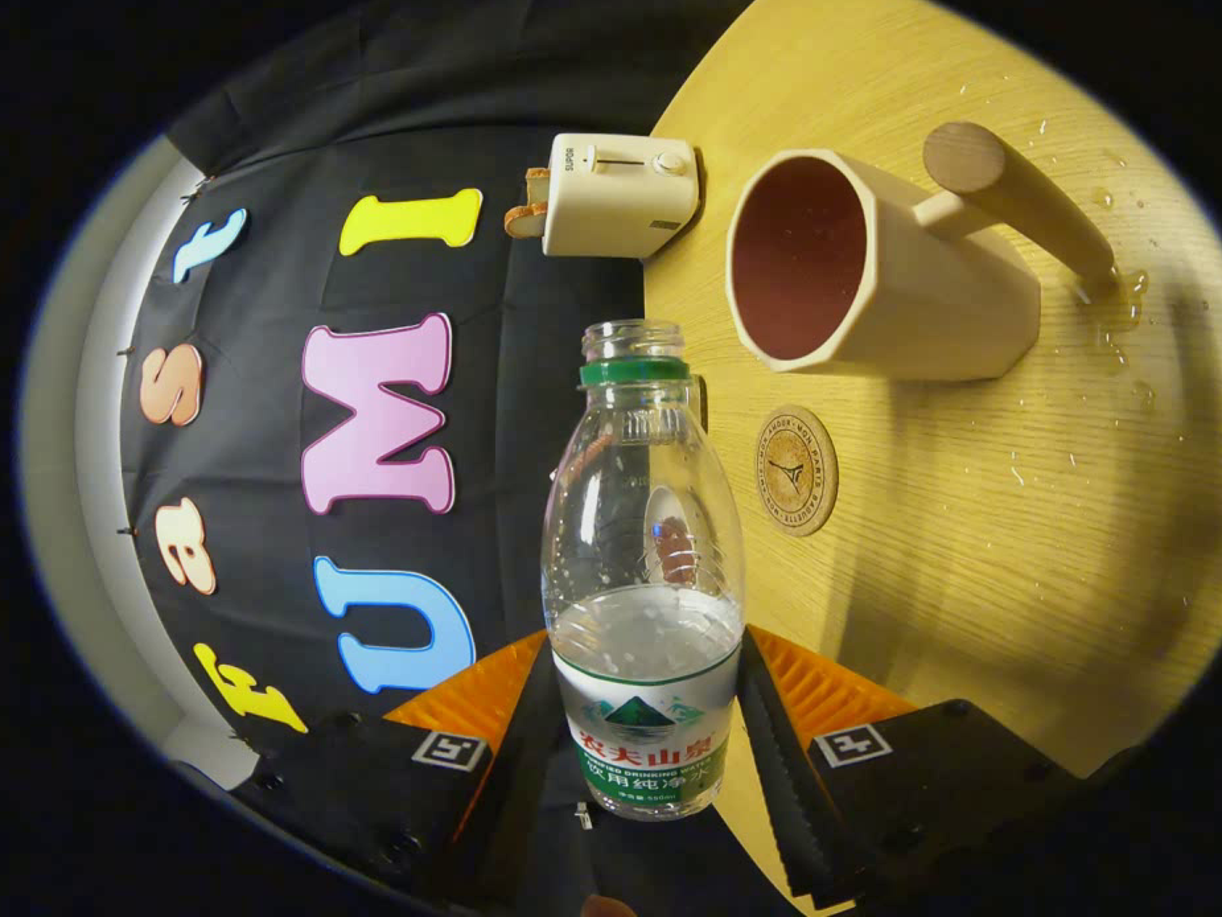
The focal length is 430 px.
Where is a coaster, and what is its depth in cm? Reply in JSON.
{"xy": [797, 471], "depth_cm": 27.7}
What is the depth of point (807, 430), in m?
0.27
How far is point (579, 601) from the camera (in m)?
0.11
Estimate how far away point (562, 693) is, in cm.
11.3
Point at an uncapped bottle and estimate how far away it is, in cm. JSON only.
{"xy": [644, 560], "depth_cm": 10.4}
